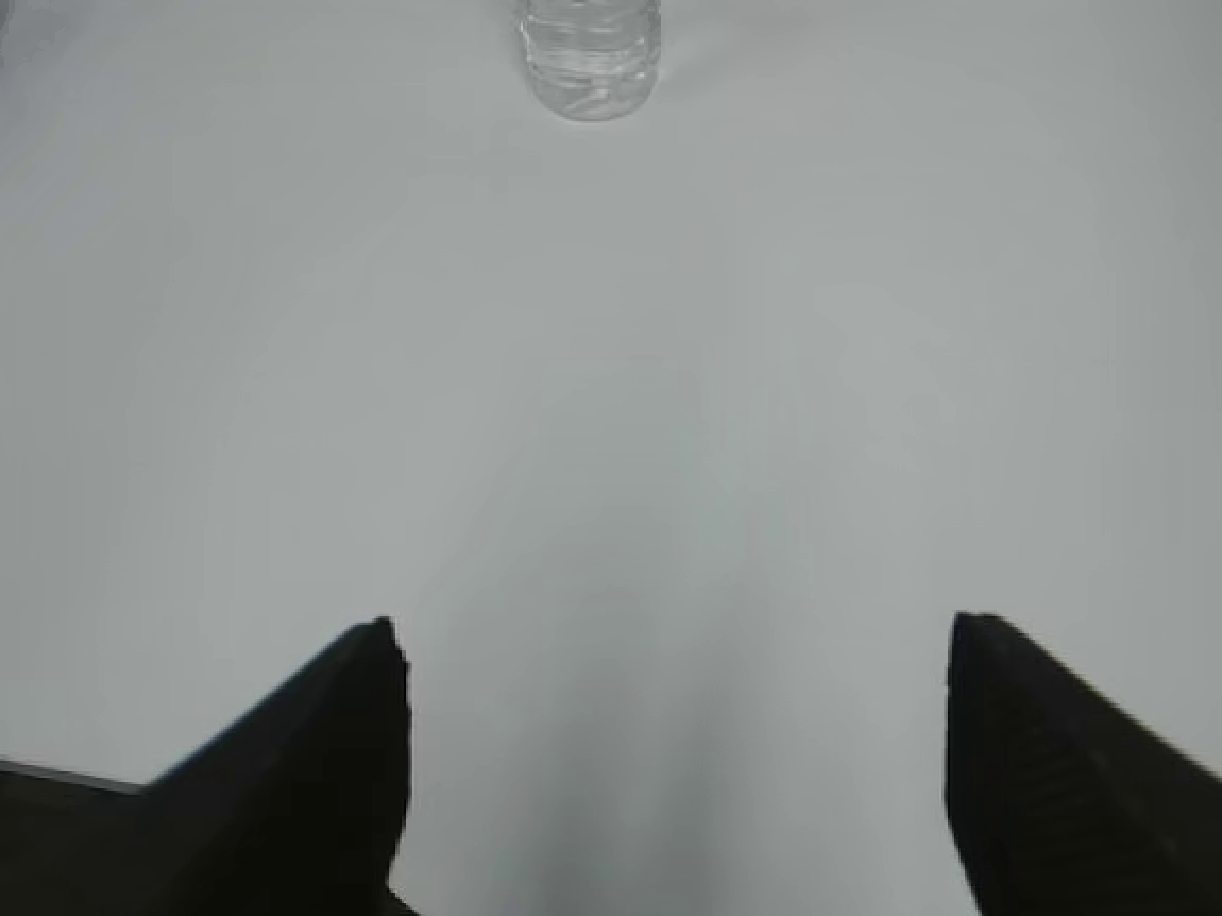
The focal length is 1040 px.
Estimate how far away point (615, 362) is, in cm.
42.9
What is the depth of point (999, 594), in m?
0.371
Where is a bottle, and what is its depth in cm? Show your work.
Pixel: (589, 52)
Endpoints: (525, 60), (657, 60)
Apparent size = 657 - 525 = 132 px
Actual size ≈ 6.3 cm
Depth = focal length * actual size / apparent size = 1040 * 6.3 / 132 = 49.6 cm
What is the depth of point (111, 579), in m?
0.375
